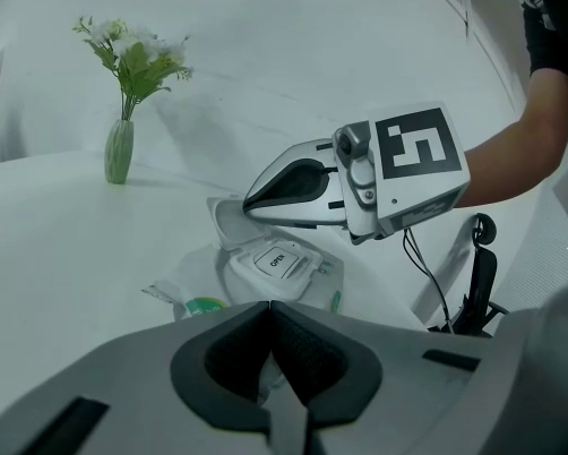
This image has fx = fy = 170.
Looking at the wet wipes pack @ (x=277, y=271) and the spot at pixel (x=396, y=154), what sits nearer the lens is the spot at pixel (x=396, y=154).
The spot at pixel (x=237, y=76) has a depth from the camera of 0.377 m.
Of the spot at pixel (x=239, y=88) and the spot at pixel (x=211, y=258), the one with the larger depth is the spot at pixel (x=239, y=88).
